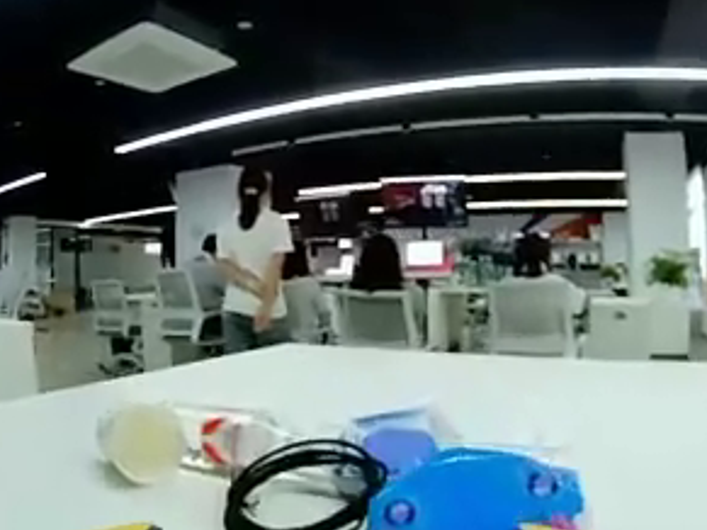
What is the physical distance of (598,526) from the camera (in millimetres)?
326

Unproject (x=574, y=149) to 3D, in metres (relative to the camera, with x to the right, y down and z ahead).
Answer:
(2.350, -1.254, 5.045)

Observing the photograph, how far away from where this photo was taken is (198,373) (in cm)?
95.0

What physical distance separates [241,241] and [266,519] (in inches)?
142.69

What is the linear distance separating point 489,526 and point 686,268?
3715 millimetres

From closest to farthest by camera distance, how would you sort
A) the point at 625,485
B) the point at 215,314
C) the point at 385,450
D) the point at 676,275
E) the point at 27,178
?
the point at 625,485
the point at 385,450
the point at 676,275
the point at 215,314
the point at 27,178

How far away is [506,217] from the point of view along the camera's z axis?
16.977 ft

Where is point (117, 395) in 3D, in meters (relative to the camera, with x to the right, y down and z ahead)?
(-0.382, 0.207, 0.755)

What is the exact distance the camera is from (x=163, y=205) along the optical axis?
16.845 ft

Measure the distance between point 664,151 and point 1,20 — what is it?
6214 millimetres

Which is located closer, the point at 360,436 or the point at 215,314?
the point at 360,436

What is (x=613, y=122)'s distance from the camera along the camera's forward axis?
4918mm

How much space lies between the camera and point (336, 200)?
523.2 centimetres

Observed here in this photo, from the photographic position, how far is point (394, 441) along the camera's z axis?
500 mm

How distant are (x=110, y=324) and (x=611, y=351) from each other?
14.299 ft

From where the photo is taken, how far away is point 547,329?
9.173 ft

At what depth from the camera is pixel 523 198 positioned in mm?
5169

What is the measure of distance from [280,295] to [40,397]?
311.1cm

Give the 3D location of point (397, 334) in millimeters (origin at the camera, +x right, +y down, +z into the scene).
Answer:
(239, 373, 2768)

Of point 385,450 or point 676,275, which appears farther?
point 676,275

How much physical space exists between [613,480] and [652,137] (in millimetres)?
5546

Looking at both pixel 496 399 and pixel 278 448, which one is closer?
pixel 278 448

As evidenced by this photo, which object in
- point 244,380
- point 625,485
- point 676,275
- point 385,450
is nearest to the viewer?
point 625,485
